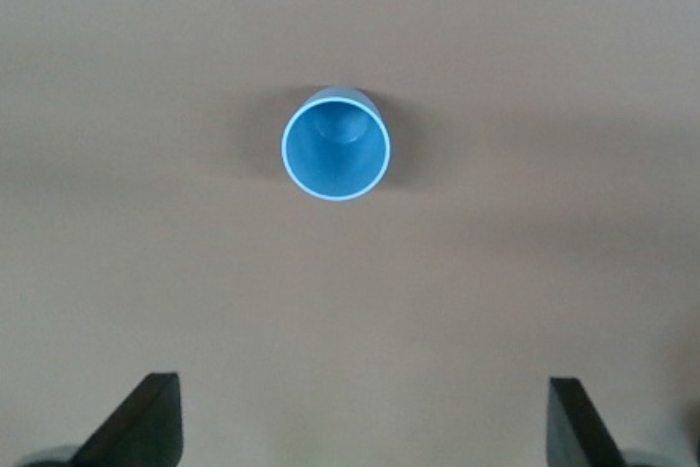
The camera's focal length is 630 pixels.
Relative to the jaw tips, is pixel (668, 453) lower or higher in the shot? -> lower
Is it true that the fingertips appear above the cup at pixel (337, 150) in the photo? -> no
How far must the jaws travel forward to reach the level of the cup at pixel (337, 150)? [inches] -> 15.0
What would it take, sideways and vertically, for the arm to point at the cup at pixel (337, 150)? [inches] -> 2.0 left, 1.1 up
